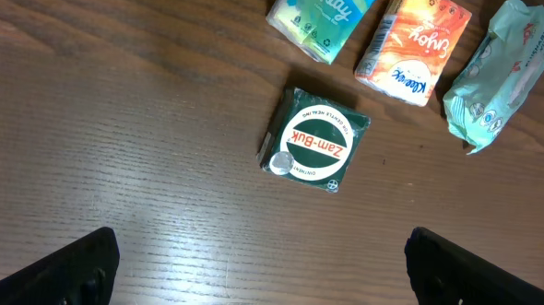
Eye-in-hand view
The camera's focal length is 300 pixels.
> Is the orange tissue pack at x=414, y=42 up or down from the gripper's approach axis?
up
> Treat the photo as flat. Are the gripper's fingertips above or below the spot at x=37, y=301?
above
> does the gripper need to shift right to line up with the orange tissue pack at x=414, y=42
yes
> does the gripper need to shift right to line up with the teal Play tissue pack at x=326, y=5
yes
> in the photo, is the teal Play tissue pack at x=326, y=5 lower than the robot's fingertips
no
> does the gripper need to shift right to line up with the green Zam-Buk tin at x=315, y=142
yes
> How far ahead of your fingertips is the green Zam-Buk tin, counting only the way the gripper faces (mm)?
115 millimeters
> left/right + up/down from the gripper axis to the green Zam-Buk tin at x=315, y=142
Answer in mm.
40 millimeters right; 21 millimeters down
